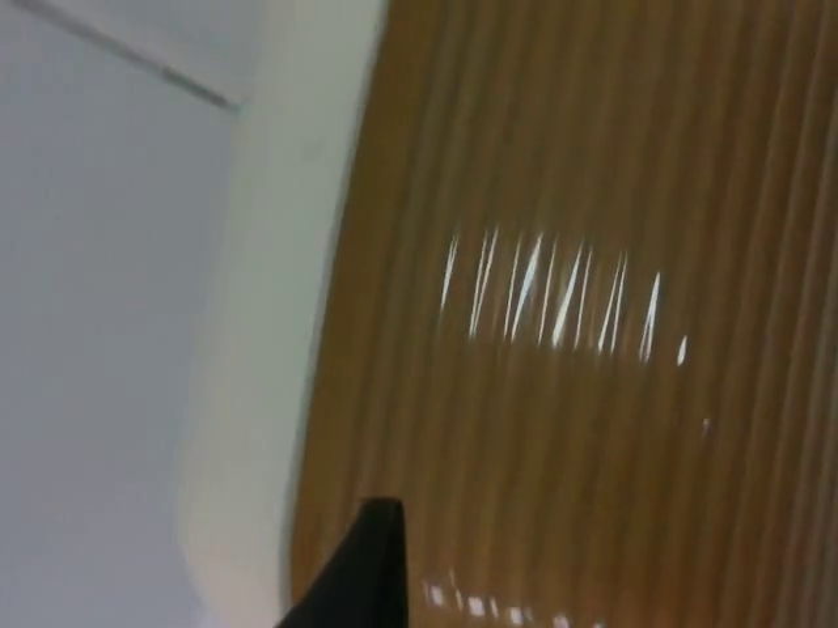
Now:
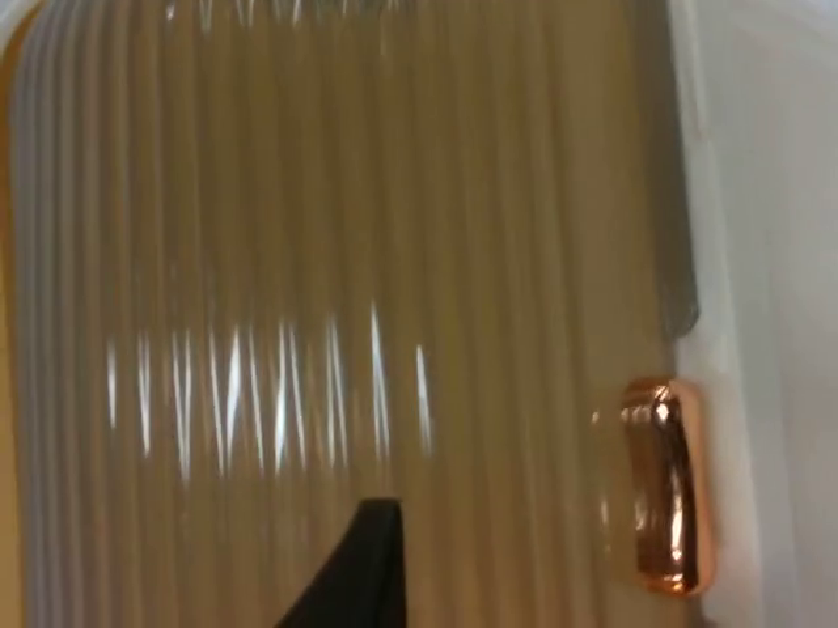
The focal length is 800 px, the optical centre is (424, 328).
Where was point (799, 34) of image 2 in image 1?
out of view
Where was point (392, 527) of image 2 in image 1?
on the gripper
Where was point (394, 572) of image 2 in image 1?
on the gripper
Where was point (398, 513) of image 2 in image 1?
on the gripper
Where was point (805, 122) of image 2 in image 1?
out of view
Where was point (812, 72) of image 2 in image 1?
out of view
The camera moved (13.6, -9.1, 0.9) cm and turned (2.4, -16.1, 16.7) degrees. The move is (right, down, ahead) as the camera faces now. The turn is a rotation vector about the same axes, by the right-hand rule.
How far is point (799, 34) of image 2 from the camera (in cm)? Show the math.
Match in image 1: out of view, so can't triangulate
Estimated depth ≈ 24.8 cm
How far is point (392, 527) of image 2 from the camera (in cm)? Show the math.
Match in image 1: it moves with the camera, so can't triangulate
Estimated depth ≈ 10.6 cm
